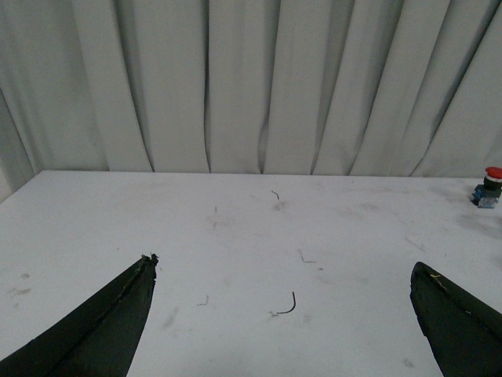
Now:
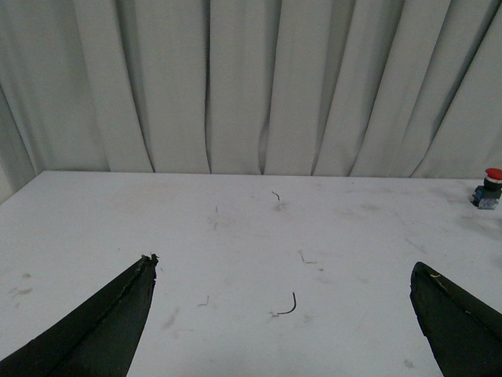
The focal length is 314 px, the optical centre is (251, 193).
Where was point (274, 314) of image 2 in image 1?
[273, 314]
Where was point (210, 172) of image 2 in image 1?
[210, 171]
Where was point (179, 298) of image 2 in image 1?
[178, 297]
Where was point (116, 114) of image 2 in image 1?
[115, 113]
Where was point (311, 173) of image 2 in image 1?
[311, 173]
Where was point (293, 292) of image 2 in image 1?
[293, 292]
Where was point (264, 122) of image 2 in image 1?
[264, 121]
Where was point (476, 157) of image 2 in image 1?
[476, 156]
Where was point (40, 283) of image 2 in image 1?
[39, 283]
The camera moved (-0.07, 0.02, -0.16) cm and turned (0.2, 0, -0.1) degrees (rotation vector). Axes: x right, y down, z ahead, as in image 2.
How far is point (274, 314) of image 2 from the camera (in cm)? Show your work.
Match in image 1: (273, 314)
Lens distortion: small
With the camera's turn undone = (273, 314) rotated by (-0.2, 0, 0.1) degrees = (273, 315)
Shift in x = 273 - 274 = -1 px, too small to triangulate
Estimated depth ≈ 38.9 cm
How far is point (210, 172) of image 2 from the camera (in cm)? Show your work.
Match in image 1: (210, 171)
Lens distortion: small
With the camera's turn undone = (210, 171) rotated by (-0.2, 0, 0.1) degrees = (210, 172)
Shift in x = 210 - 210 = 0 px, too small to triangulate
Estimated depth ≈ 69.6 cm
